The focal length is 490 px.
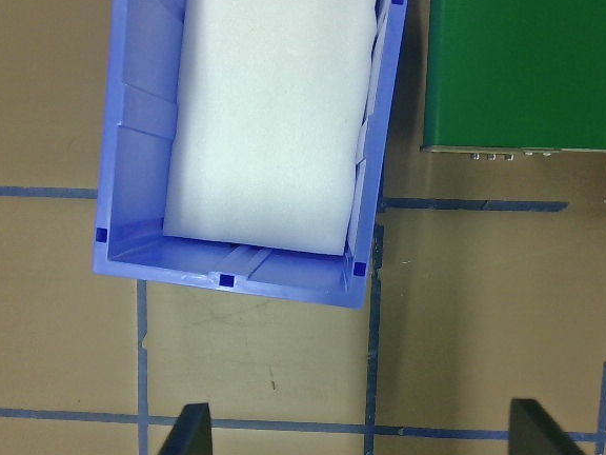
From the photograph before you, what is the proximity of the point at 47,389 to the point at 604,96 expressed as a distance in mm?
606

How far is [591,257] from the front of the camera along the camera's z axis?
0.468m

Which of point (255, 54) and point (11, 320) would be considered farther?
point (11, 320)

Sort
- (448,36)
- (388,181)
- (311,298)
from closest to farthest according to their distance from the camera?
(311,298), (448,36), (388,181)

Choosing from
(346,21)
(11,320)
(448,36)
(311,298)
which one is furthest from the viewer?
(11,320)

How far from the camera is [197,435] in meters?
0.125

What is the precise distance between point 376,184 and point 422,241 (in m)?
0.158

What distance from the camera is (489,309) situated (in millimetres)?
481

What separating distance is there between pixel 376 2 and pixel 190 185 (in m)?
0.235

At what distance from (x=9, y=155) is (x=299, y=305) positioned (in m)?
0.332

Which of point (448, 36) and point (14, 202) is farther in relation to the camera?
point (14, 202)

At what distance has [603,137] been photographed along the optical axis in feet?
1.278

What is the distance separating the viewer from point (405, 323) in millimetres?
490

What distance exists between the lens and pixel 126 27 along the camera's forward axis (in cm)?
35.2

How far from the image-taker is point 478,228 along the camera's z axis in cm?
47.5

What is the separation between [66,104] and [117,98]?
17.8 centimetres

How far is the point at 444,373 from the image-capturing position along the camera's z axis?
19.36 inches

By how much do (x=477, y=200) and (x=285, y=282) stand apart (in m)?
0.223

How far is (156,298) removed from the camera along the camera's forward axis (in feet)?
1.670

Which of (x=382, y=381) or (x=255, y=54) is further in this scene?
(x=382, y=381)

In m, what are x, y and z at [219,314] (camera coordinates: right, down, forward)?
(-0.086, 0.090, 0.505)

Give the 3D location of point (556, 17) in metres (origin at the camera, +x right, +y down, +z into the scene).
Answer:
(0.203, -0.169, 0.387)

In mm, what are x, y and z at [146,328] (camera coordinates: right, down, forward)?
(-163, 105, 513)
